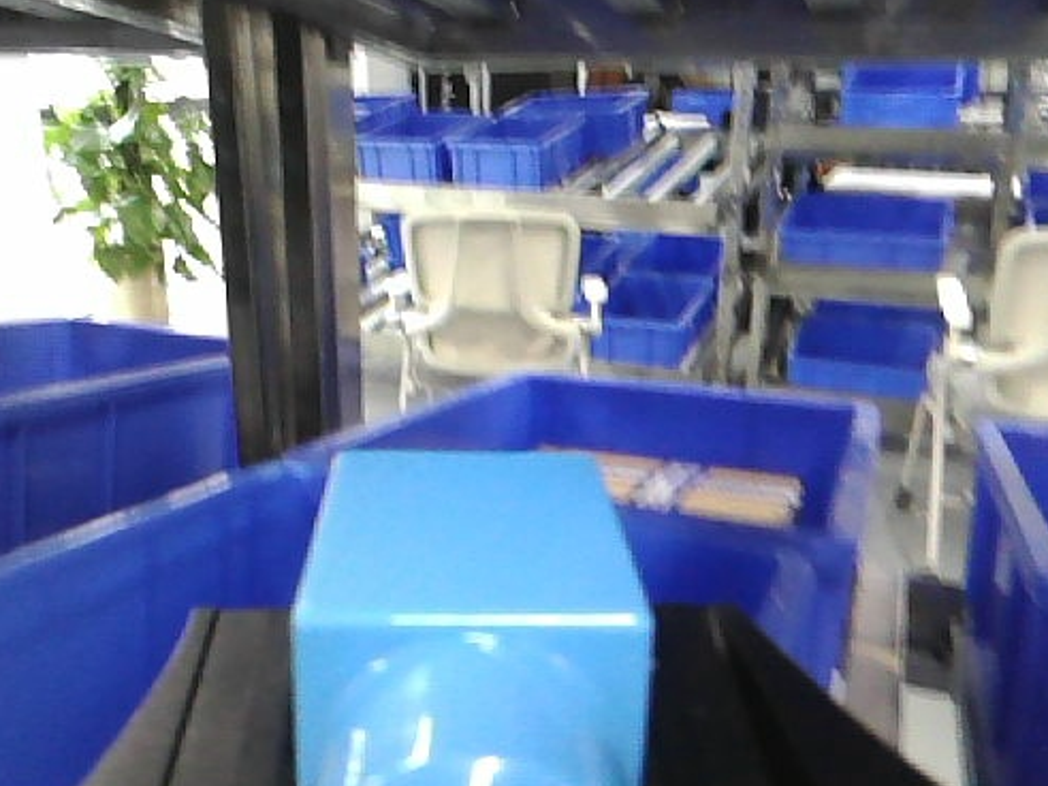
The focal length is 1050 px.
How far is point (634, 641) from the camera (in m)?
0.09
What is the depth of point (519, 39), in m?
0.91
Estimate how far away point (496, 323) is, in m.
2.33
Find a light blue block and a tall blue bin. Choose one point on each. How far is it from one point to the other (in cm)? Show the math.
Light blue block: at (474, 622), depth ≈ 8.9 cm
Tall blue bin: at (90, 419), depth ≈ 83.6 cm
Gap in the image plane ≈ 29.1 cm
Depth gap = 83.6 − 8.9 = 74.7 cm
Straight-line distance = √(gap in the image plane² + depth gap²) = √(29.1² + 74.7²) = 80.2 cm
